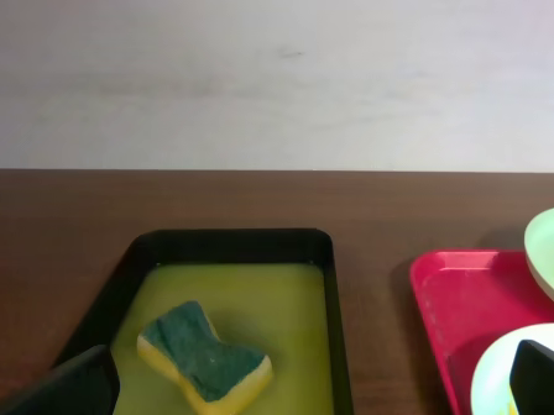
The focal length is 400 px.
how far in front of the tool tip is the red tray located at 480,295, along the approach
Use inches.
The red tray located at 480,295: 9.3 in.
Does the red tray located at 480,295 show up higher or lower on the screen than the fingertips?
The red tray located at 480,295 is higher in the picture.
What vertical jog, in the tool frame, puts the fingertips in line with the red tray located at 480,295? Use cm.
Move the gripper 15.3 cm down.
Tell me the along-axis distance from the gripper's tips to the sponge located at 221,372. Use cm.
Still 12.3 cm.
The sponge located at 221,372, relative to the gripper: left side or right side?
Looks like left.
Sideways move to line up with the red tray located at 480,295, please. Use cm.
From here, 15.1 cm right.
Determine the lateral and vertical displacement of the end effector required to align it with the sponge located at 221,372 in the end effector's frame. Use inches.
It's 2.5 in left and 5.2 in down in the gripper's frame.
